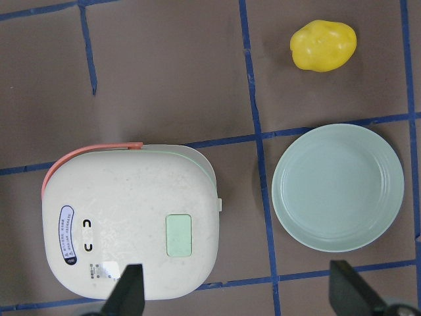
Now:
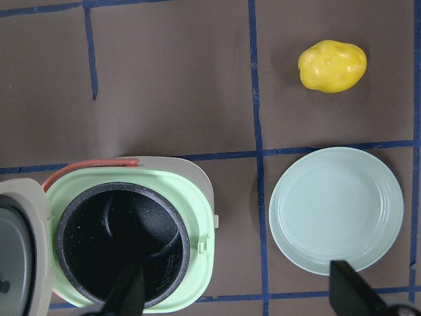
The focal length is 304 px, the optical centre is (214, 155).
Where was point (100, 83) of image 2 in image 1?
[98, 78]
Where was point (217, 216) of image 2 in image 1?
[220, 199]
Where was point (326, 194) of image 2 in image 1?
[327, 172]
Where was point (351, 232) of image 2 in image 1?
[354, 208]
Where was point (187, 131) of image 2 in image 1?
[186, 120]
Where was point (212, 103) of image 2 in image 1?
[209, 90]
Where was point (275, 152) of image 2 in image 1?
[274, 134]
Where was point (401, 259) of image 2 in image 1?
[406, 232]
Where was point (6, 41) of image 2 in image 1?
[5, 44]
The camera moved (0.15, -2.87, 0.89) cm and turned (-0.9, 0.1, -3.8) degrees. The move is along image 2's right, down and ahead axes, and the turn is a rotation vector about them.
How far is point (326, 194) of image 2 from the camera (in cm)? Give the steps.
Same point in image 1: (327, 172)
Lens distortion: small
With the camera's turn undone = (327, 172) rotated by (0.9, -0.1, 3.8) degrees = (325, 175)
Disparity in y = 175 - 194 = -19 px
Pixels from centre = 175 - 155 = 20 px
Depth = (focal length * move down - pixels from centre * move ahead) / disparity = (304 * (-2.87) - 20 * 0.89) / (-19) = (-872.48 - 17.8) / (-19) = -890.28 / (-19) = 46.9 cm
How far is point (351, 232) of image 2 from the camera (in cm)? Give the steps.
Same point in image 1: (354, 208)
Lens distortion: small
With the camera's turn undone = (354, 208) rotated by (0.9, -0.1, 3.8) degrees = (349, 212)
Disparity in y = 212 - 232 = -20 px
Pixels from centre = 212 - 155 = 57 px
Depth = (focal length * move down - pixels from centre * move ahead) / disparity = (304 * (-2.87) - 57 * 0.89) / (-20) = (-872.48 - 50.73) / (-20) = -923.21 / (-20) = 46.2 cm
